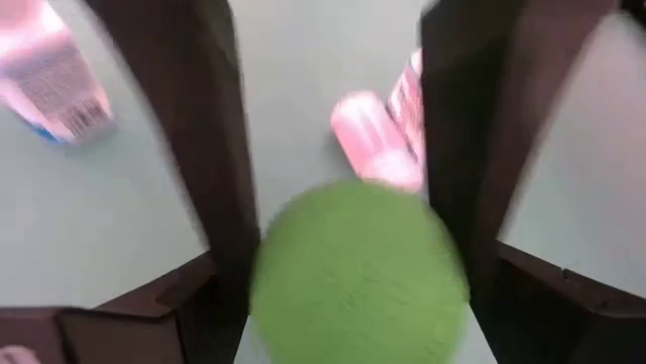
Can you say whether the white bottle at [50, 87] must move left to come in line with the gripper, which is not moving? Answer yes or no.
No
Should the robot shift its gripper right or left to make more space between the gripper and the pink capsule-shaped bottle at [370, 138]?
left
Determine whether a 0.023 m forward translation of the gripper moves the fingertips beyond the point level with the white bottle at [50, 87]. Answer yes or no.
No
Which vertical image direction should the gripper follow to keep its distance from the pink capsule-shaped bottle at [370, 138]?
down
